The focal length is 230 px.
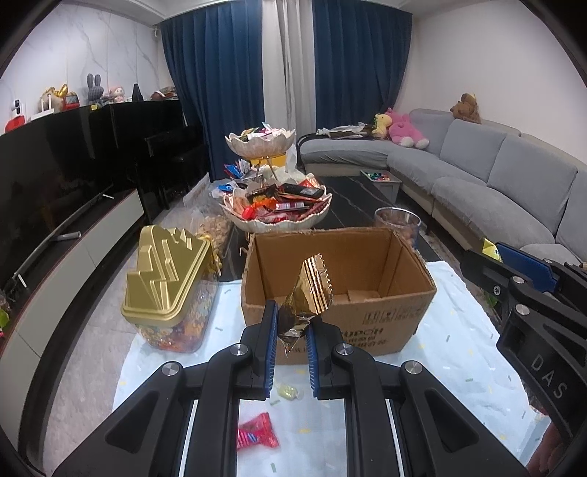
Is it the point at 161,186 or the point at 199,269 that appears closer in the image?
the point at 199,269

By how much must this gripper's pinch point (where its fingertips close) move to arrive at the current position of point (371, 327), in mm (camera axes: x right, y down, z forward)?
(99, 61, 123)

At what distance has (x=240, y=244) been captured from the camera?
60.0 centimetres

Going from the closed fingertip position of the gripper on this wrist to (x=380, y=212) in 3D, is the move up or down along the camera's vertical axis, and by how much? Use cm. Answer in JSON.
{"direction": "up", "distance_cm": 11.1}

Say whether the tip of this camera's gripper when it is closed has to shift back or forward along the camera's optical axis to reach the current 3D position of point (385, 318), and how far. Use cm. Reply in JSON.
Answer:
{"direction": "forward", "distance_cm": 11.1}

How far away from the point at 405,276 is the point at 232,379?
1.031ft

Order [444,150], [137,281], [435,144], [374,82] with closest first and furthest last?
[137,281]
[444,150]
[435,144]
[374,82]

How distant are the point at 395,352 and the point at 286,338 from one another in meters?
0.289

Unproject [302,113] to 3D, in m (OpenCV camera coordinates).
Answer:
(0.127, -1.537, 2.227)

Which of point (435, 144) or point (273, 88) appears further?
point (273, 88)

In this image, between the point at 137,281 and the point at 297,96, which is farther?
the point at 297,96

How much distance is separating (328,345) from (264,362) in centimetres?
2.5

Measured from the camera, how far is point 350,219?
26.91 inches

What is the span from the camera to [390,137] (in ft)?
6.723

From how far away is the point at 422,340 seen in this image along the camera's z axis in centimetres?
32.0

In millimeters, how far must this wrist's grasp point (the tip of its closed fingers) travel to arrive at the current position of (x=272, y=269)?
249

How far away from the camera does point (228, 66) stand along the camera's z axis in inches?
70.41

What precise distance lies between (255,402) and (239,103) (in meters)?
2.570

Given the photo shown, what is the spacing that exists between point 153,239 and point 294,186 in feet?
1.349

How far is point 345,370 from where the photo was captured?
68mm

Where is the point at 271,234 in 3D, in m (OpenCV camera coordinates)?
(-0.029, -0.023, 0.342)

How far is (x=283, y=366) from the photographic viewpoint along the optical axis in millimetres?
311

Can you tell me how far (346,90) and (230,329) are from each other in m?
2.672

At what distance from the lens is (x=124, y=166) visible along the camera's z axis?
126.4 centimetres

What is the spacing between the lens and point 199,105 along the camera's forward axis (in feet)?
6.632

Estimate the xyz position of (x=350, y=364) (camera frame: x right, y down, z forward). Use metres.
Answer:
(0.020, 0.038, 0.067)

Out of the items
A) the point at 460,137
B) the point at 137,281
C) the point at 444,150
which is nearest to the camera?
the point at 137,281
